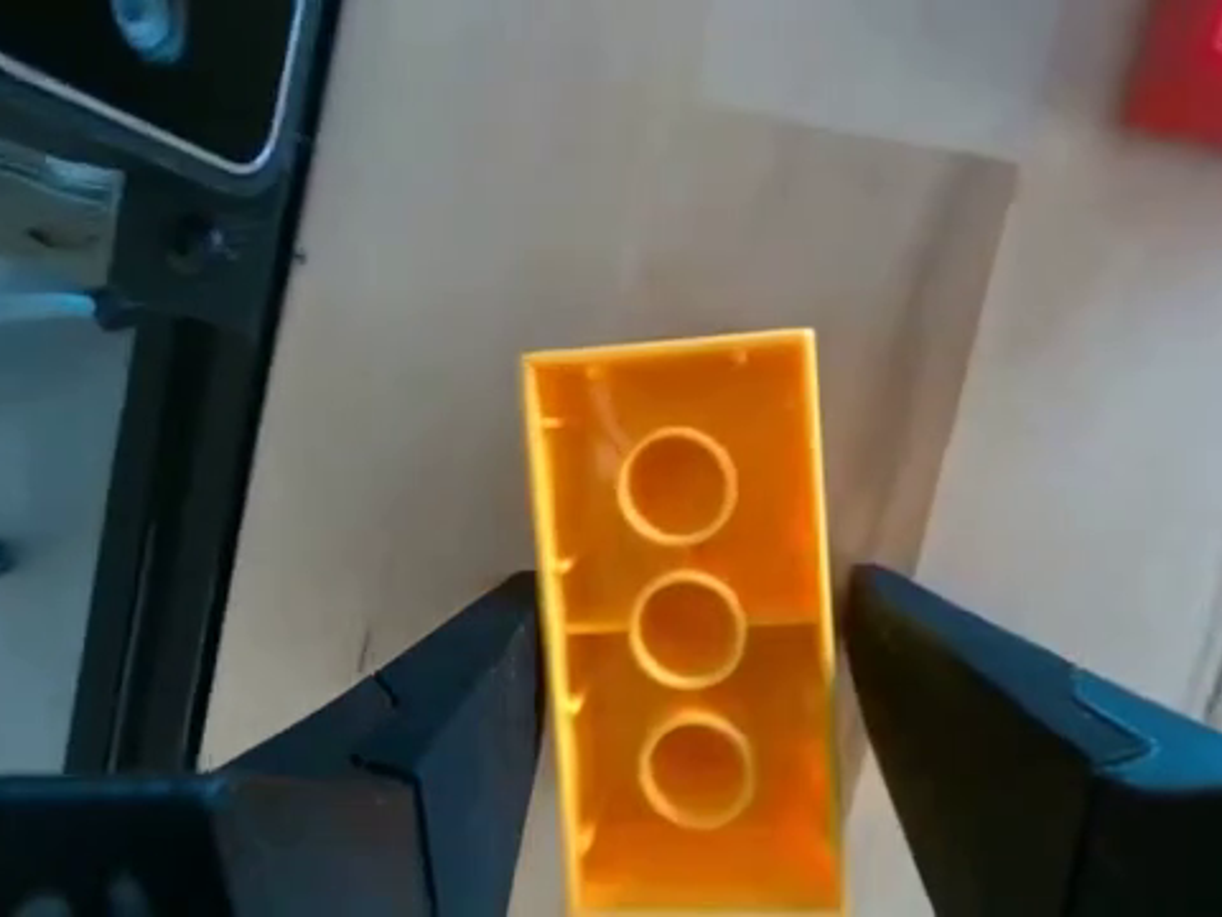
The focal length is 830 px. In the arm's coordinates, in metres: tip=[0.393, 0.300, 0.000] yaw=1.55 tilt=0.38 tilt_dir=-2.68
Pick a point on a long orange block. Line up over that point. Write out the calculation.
Long orange block: pixel (675, 421)
Spot straight below the gripper: (709, 603)
Offset right in the image ≈ -0.002 m
Offset up in the image ≈ 0.024 m
Image right, in the arm's axes = (cos(yaw), sin(yaw)) = (cos(1.55), sin(1.55)) = (0.021, 1.000)
Image up, in the arm's axes = (-sin(yaw), cos(yaw)) = (-1.000, 0.021)
Move = offset right * image right + offset up * image up = -0.002 * (0.021, 1.000) + 0.024 * (-1.000, 0.021) = (-0.024, -0.001) m
New position = tip + move = (0.393, 0.300) + (-0.024, -0.001) = (0.369, 0.299) m
Length of the move = sqrt((-0.024)^2 + (-0.001)^2) = 0.024 m
Lined up before moving (within 0.02 m)? 0.024 >= 0.02, so no
